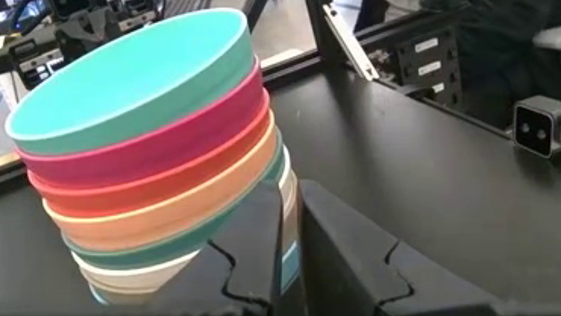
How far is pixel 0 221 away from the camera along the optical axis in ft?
2.044

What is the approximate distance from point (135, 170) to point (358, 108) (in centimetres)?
46.6

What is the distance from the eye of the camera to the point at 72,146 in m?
0.208

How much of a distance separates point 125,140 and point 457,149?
15.23 inches

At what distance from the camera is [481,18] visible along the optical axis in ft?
2.934

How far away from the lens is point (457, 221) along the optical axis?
41.8 cm

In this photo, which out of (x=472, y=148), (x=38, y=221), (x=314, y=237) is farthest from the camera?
(x=38, y=221)

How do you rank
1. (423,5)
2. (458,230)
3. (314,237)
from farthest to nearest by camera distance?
(423,5) > (458,230) > (314,237)

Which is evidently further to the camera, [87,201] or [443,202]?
[443,202]

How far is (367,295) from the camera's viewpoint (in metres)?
0.065

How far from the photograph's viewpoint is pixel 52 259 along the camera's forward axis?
0.515 metres

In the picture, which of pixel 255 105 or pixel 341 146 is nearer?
pixel 255 105

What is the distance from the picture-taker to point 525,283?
0.347 m

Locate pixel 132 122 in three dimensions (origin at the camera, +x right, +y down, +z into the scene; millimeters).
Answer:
(-64, -15, 206)

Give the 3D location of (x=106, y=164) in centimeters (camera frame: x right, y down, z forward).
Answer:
(-7.7, 0.3, 21.3)

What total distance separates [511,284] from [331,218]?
12.17 inches

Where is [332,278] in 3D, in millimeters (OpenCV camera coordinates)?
(8, 19, 80)

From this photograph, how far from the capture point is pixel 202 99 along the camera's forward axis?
0.217m

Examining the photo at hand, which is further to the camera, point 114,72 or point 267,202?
point 114,72

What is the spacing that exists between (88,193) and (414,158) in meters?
0.367

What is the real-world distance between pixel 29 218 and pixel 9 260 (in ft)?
0.292

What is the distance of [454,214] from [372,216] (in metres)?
0.068

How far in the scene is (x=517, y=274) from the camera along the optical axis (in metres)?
0.355
